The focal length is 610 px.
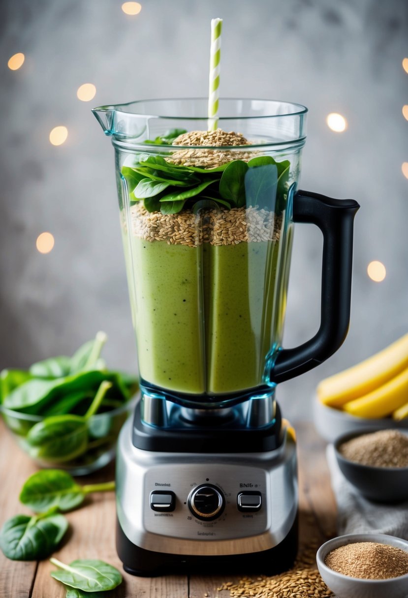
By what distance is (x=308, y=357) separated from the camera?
0.73 meters

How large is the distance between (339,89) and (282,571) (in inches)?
29.7

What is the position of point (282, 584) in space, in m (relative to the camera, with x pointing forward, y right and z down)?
(0.72, 0.09, 0.34)

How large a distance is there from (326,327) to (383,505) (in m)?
0.33

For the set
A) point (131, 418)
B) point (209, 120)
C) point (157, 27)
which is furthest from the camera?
point (157, 27)

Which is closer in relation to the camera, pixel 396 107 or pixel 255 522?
pixel 255 522

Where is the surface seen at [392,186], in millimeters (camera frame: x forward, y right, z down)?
(1062, 329, -197)

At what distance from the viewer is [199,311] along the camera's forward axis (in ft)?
2.29

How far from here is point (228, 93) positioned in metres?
1.04

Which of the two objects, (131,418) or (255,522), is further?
(131,418)

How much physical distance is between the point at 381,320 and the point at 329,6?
0.55 m

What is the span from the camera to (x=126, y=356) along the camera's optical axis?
3.91 feet

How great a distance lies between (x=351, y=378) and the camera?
1.06 meters

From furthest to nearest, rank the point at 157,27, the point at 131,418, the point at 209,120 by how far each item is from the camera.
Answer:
1. the point at 157,27
2. the point at 131,418
3. the point at 209,120

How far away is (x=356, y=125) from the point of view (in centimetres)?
104

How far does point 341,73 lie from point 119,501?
76cm

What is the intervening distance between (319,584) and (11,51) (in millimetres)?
940

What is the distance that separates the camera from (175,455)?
73cm

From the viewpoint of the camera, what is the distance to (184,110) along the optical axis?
0.83 metres

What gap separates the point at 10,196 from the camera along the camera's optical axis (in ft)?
3.64

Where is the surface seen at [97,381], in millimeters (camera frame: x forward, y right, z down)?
(1007, -176, 136)

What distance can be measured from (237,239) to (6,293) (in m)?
0.65

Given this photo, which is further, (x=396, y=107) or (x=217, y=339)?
(x=396, y=107)
